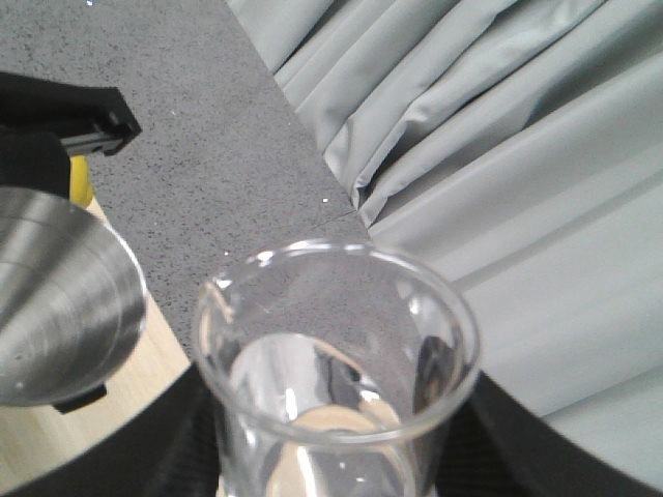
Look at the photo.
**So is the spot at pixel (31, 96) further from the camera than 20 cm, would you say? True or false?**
False.

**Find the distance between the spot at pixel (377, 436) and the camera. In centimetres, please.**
Approximately 7.3 cm.

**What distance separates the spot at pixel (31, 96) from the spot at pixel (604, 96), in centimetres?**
Approximately 46.5 cm.

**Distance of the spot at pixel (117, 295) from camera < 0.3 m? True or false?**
True.

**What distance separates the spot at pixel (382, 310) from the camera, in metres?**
Approximately 0.111 m.

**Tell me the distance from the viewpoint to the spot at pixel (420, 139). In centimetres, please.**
Approximately 56.5 cm.

